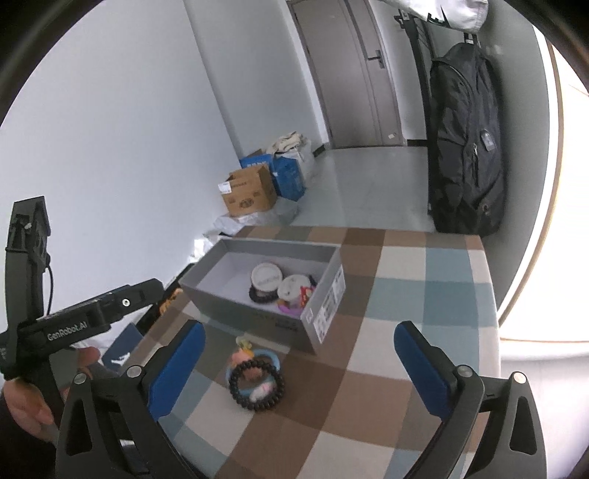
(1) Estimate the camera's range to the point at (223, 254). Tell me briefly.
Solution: Roughly 32.4 cm.
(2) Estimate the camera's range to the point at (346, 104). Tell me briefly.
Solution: Roughly 202.3 cm.
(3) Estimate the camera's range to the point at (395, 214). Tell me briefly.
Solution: Roughly 110.8 cm.
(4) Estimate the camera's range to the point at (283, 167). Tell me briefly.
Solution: Roughly 134.0 cm.
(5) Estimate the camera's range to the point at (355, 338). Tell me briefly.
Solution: Roughly 21.3 cm.
